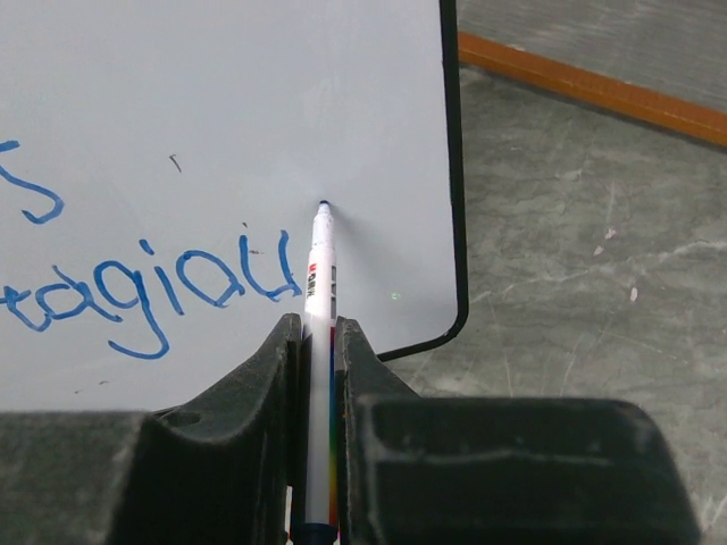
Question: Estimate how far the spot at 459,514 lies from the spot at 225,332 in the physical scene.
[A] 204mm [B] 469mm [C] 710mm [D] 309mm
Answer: [A] 204mm

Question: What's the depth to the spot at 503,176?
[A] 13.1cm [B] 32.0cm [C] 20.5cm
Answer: [B] 32.0cm

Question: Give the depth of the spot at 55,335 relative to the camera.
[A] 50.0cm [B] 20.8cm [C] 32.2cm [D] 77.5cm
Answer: [B] 20.8cm

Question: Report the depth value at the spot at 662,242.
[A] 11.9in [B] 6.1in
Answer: [A] 11.9in

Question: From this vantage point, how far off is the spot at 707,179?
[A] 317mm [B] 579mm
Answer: [A] 317mm

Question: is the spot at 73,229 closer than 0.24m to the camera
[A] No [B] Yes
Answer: [B] Yes

